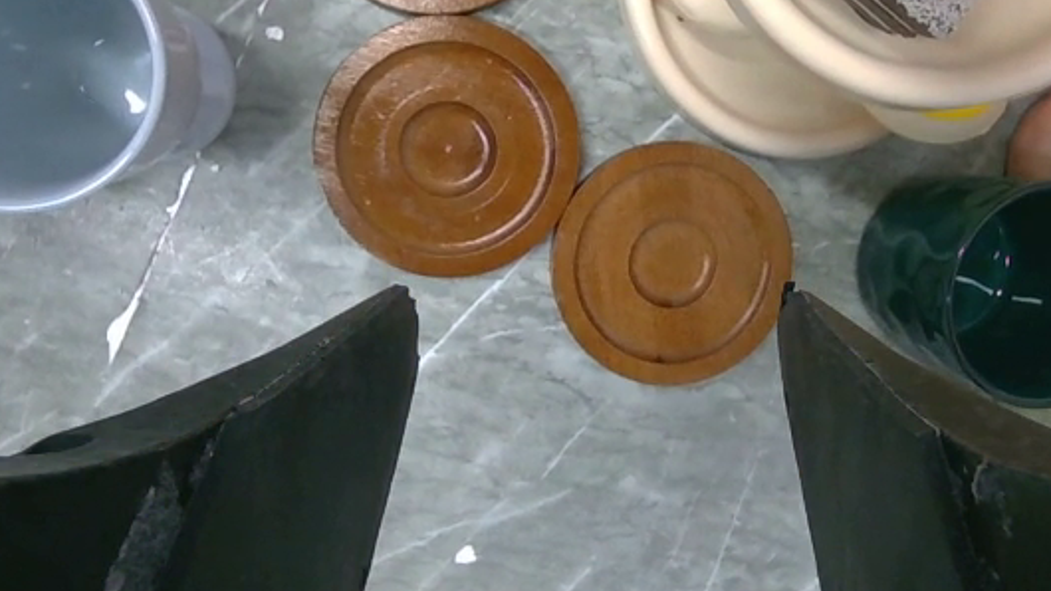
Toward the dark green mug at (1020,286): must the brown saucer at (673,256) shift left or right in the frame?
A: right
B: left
A
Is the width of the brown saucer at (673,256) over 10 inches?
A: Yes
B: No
B
